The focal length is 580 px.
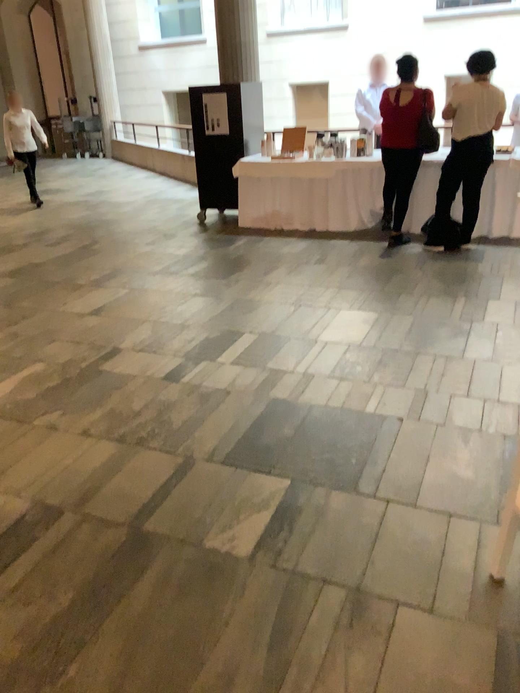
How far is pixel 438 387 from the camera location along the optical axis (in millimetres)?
2977

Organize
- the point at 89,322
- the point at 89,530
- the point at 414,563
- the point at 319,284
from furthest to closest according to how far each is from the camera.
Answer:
the point at 319,284
the point at 89,322
the point at 89,530
the point at 414,563

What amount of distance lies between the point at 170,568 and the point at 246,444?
0.76 metres

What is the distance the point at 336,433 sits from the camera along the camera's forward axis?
2633 mm

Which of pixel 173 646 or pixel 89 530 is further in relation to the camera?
pixel 89 530

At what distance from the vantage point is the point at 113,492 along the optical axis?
2324 millimetres

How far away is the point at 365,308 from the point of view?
13.4 ft

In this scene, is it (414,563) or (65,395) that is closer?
(414,563)

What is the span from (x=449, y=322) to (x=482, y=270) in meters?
1.26

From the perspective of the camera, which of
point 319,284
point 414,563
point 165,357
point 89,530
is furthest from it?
point 319,284

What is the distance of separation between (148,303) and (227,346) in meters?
1.09

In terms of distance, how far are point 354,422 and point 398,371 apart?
60 cm

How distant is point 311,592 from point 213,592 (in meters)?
0.31

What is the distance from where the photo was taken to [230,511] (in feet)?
7.16

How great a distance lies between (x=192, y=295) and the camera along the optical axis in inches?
179

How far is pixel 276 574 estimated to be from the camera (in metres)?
1.89

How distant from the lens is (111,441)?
8.77 feet

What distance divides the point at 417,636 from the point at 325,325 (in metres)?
2.41

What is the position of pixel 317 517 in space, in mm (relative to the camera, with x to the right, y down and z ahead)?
(206, 638, 2131)

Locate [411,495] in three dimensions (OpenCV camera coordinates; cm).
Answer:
(58, 58, 221)

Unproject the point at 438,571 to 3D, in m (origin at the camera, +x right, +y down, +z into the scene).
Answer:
(0.57, 0.73, 1.87)

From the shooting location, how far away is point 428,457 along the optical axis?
243cm

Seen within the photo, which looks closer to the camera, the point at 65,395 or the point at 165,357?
the point at 65,395
